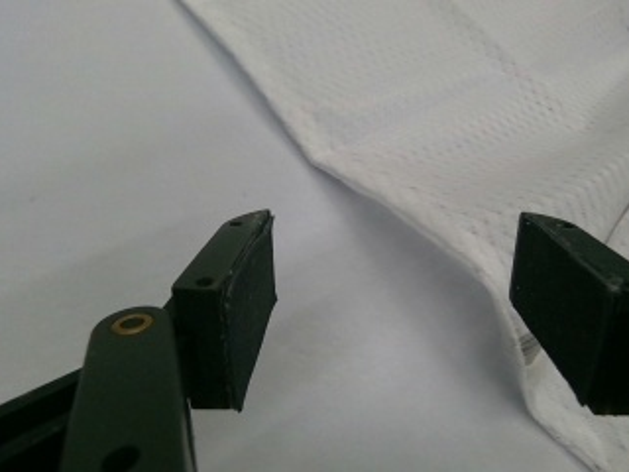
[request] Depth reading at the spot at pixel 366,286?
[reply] 0.157 meters.
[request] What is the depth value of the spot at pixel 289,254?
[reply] 0.158 meters.
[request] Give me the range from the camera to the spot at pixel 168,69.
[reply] 0.190 meters.
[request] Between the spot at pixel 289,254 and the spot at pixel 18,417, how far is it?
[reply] 0.101 meters.
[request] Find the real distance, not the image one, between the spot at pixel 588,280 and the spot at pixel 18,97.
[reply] 0.197 meters.
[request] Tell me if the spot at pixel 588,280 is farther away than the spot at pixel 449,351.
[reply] No.
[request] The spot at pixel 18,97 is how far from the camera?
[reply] 0.170 meters.
